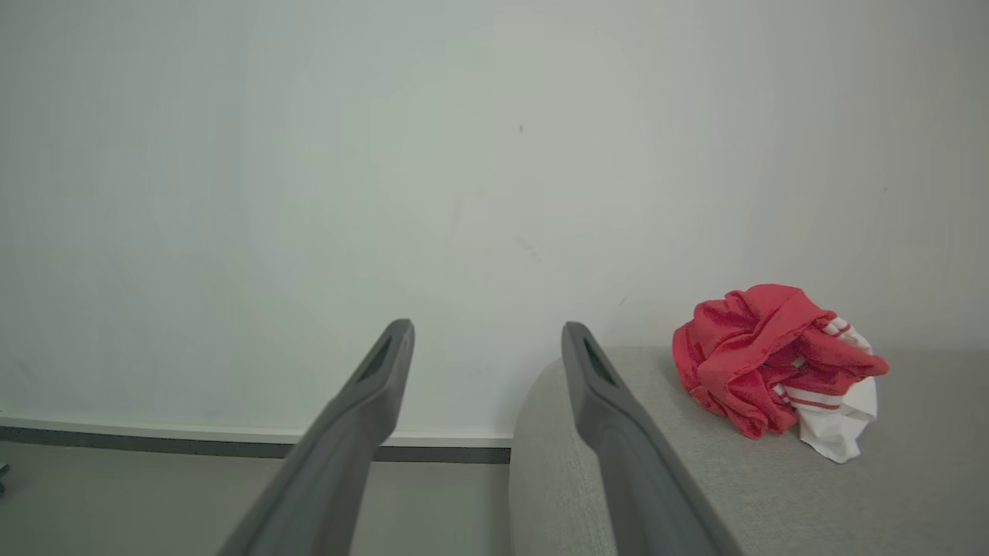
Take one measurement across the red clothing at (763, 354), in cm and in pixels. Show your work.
True size ≈ 12.9 cm
Edge pixels: (692, 396), (834, 314)
Apparent size = √((834 - 692)² + (396 - 314)²) = 164 px
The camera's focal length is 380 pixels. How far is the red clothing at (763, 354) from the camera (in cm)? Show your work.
Distance = focal length × true size / apparent size = 380 × 12.9 / 164 = 29.9 cm
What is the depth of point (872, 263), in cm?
57.8
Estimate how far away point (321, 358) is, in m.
0.631
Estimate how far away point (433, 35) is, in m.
0.451
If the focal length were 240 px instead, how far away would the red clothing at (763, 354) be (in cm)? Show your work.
Distance = focal length × true size / apparent size = 240 × 12.9 / 164 = 18.9 cm
